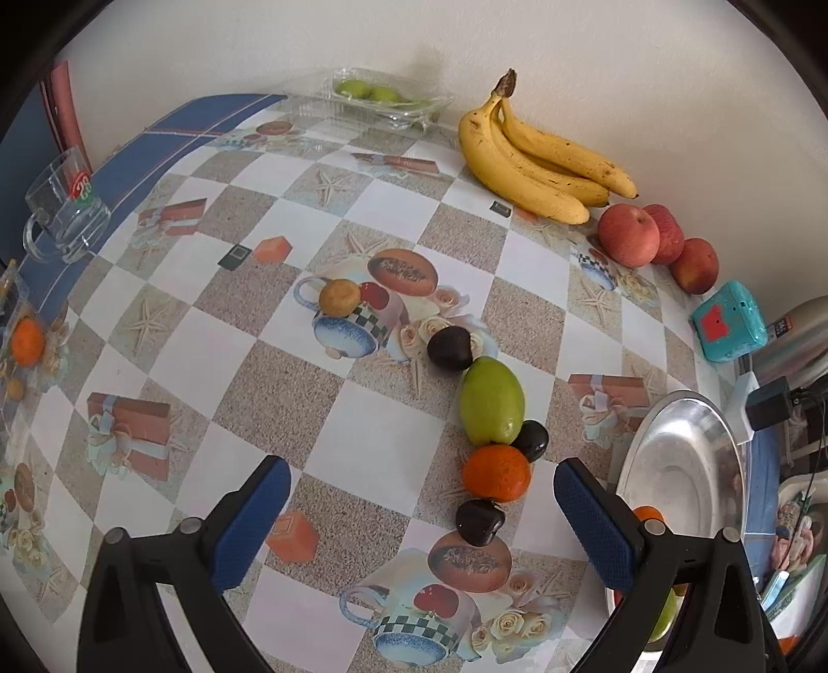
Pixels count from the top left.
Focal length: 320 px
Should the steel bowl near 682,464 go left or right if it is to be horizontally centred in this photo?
left

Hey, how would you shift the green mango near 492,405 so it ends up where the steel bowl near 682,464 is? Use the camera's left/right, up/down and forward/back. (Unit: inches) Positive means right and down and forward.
(8.3, 2.8, 1.8)

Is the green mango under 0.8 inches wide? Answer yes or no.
no

